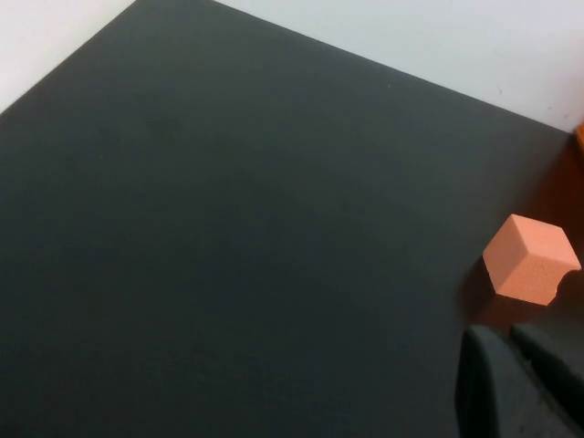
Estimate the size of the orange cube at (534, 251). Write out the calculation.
Physical span: about 5.0 cm
Opposite edges: (521, 299), (542, 222)
Span in pixels = sqrt((542 - 521)^2 + (299 - 222)^2) = 80 px
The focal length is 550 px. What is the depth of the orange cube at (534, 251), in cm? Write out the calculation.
Distance = focal length * physical span / span in pixels = 550 * 5.0 / 80 = 34.4 cm
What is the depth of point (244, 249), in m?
0.304
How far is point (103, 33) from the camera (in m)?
0.451
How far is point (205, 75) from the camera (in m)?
0.446
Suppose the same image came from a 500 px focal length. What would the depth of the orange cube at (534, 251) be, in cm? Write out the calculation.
Distance = focal length * physical span / span in pixels = 500 * 5.0 / 80 = 31.2 cm
